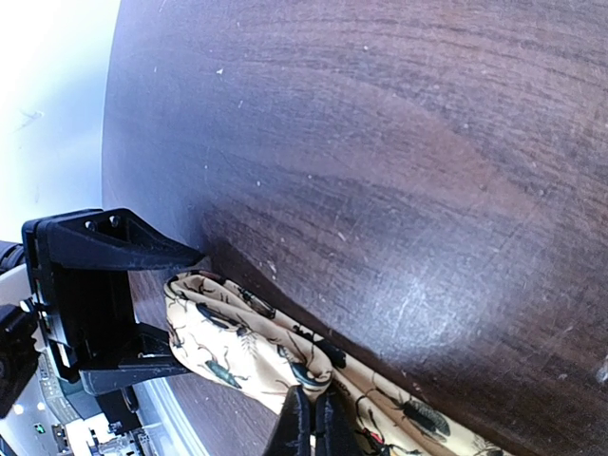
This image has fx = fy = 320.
Along the viewing direction, how far away is the spot at pixel (91,391)? Measure in mm. Answer: Roughly 139 millimeters from the viewpoint.
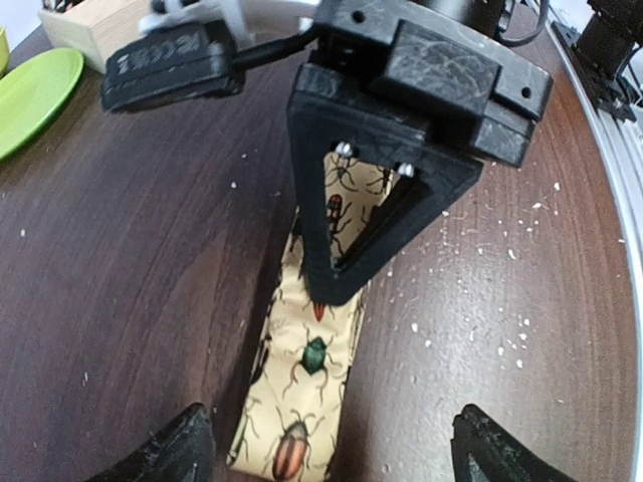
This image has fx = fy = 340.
Along the viewing direction, how far away is the spot at pixel (412,103)? Measure in mm. Answer: Roughly 85 millimeters from the viewpoint.
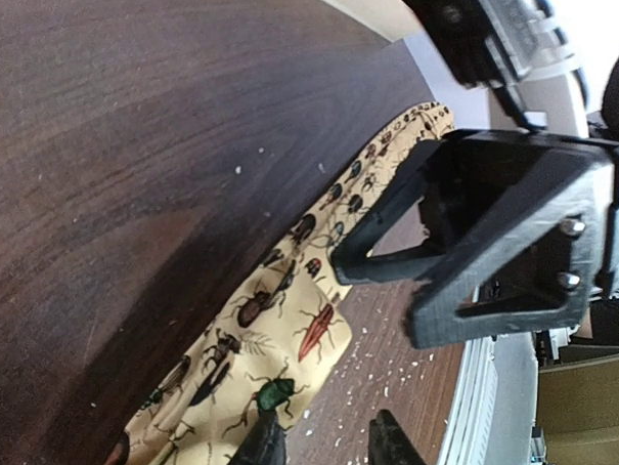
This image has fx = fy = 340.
Along the viewing direction, how far away is the spot at pixel (71,27)? Measure in mm. Answer: Roughly 106 millimeters from the viewpoint.
